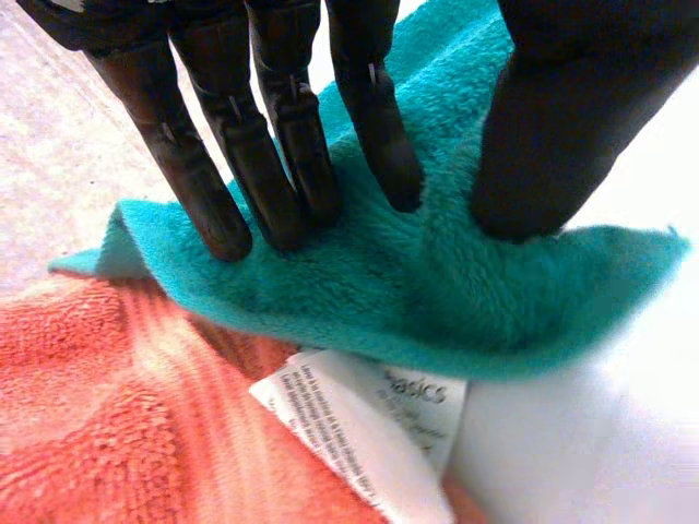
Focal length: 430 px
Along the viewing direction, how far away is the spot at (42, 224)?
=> about 46.6 centimeters
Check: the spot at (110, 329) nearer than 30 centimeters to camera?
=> yes
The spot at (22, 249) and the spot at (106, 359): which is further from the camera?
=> the spot at (22, 249)
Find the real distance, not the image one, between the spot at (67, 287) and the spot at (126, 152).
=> about 40.4 centimeters
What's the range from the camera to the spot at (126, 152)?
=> about 50.9 centimeters
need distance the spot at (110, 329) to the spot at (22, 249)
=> about 39.2 centimeters
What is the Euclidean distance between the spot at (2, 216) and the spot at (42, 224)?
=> about 3.4 centimeters
